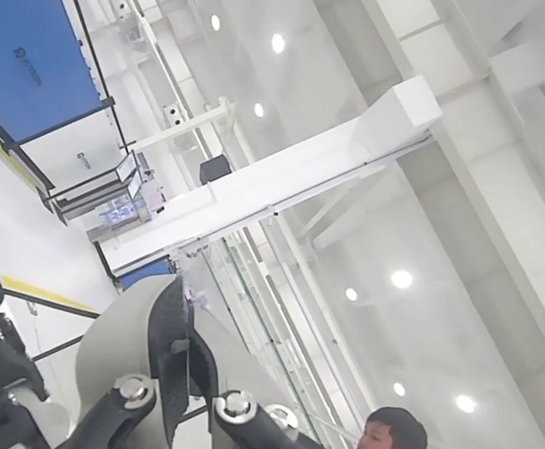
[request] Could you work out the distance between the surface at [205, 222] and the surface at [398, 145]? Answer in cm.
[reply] 141.8 cm or so.
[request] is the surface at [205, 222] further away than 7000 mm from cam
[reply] No.
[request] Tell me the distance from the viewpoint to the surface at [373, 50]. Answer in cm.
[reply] I'd estimate 345.6 cm.
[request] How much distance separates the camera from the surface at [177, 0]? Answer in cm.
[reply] Maybe 505.6 cm.
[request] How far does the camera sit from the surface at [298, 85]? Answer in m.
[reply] The surface at [298, 85] sits about 4.134 m away.
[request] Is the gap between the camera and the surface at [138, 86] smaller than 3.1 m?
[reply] No.
